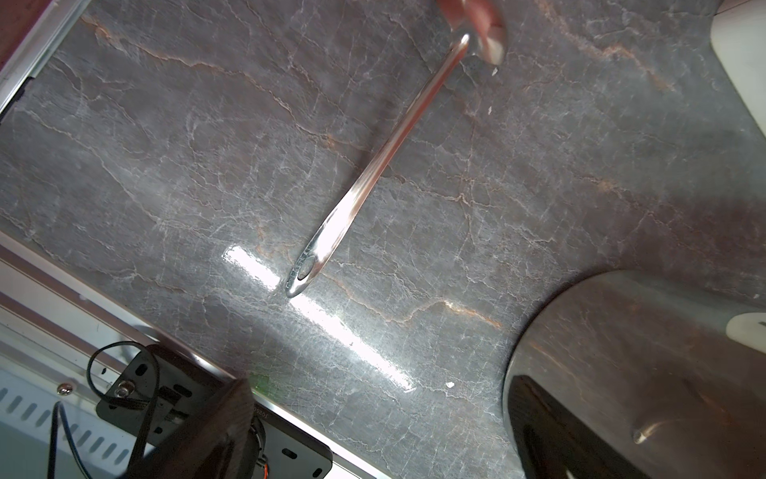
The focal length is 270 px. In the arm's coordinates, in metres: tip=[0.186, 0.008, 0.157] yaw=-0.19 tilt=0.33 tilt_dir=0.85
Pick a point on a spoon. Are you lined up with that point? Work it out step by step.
Spoon: pixel (377, 166)
Spot straight below the gripper: (351, 266)
Error right in the image ≈ 0.023 m
Error up in the image ≈ 0.081 m
Image right, in the arm's axes = (cos(yaw), sin(yaw)) = (cos(-0.19), sin(-0.19)) = (0.982, -0.189)
Image up, in the arm's axes = (-sin(yaw), cos(yaw)) = (0.189, 0.982)
Move = error right × image right + error up × image up = 0.023 × (0.982, -0.189) + 0.081 × (0.189, 0.982) = (0.038, 0.075) m
Target = tip + move = (0.186, 0.008) + (0.038, 0.075) = (0.224, 0.083) m
Distance to move = √(0.038² + 0.075²) = 0.084 m
Lined up (within 0.02 m)? 0.084 ≥ 0.02, so no
